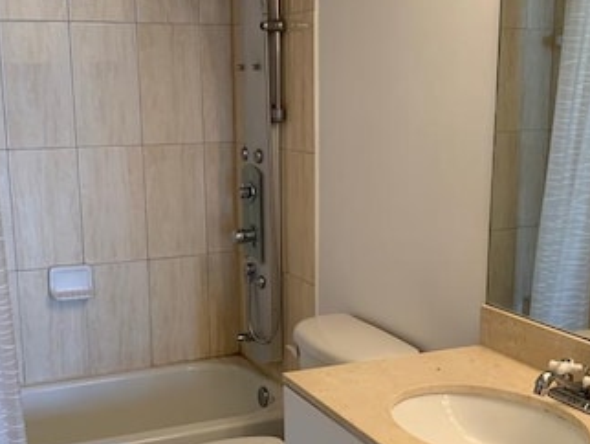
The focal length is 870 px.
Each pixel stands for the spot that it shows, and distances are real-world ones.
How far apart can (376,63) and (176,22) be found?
1.24 metres

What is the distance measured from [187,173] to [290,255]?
2.16ft

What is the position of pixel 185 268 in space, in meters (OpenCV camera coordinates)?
(-0.46, 0.20, 3.64)

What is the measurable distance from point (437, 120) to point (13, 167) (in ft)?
5.73

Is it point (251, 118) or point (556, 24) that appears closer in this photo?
point (556, 24)

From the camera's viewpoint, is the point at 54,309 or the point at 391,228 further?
the point at 54,309

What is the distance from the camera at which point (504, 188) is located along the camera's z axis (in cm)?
210

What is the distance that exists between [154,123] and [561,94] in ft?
6.28

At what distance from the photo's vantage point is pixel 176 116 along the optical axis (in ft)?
11.6

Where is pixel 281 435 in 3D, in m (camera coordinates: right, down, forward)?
(-0.05, 0.75, 3.00)

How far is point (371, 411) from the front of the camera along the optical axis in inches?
66.7

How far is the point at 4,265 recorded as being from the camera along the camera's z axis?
9.12 ft

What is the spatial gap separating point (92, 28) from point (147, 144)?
18.8 inches

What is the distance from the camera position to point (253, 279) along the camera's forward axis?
3.45 metres

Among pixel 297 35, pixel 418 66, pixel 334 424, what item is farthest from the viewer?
pixel 297 35

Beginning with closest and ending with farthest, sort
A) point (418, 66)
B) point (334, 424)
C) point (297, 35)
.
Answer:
point (334, 424)
point (418, 66)
point (297, 35)

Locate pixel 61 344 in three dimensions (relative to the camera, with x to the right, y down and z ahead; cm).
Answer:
(-94, 49, 347)

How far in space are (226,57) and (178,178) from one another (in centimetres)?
52

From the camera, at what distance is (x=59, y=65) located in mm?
3314

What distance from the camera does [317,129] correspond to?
2889mm

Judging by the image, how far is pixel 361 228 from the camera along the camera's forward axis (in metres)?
2.67

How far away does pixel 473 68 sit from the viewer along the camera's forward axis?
2.15 meters

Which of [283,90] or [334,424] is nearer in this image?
[334,424]
